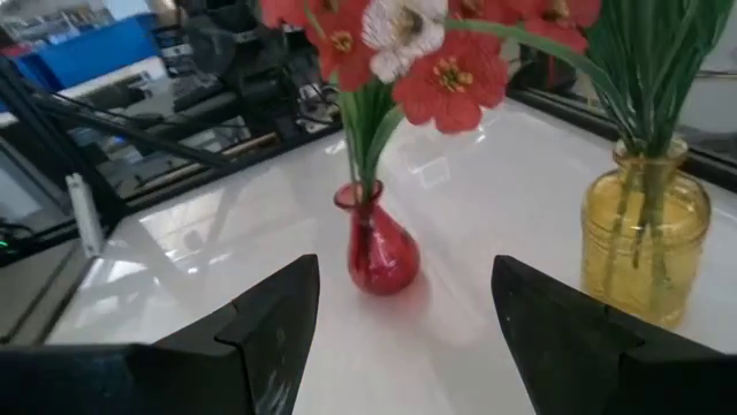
[request] my fingertips and the yellow vase at x=644, y=247: how far apart?
[reply] Around 18.7 centimeters to the yellow vase at x=644, y=247.
[request] What's the fingertip-to-target distance if the target is the red vase at x=380, y=254?
[reply] approx 21.6 centimeters
